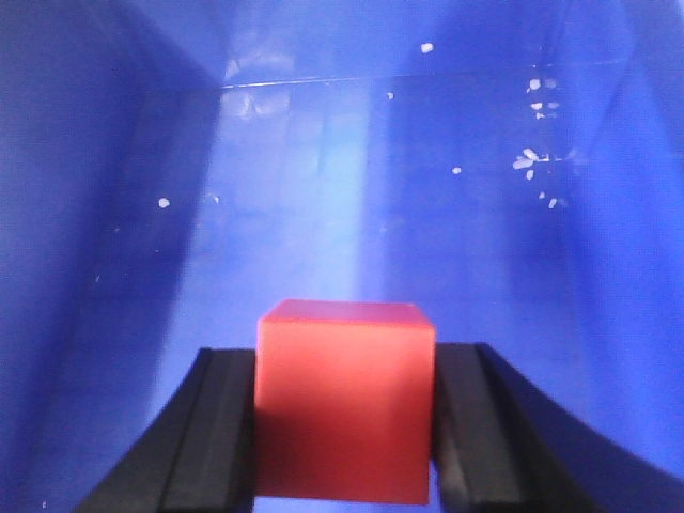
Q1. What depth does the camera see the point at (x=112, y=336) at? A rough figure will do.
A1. 33 centimetres

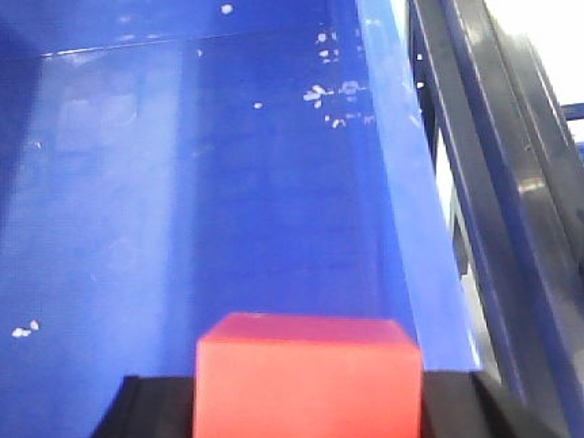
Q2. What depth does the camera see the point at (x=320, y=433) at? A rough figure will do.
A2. 10 centimetres

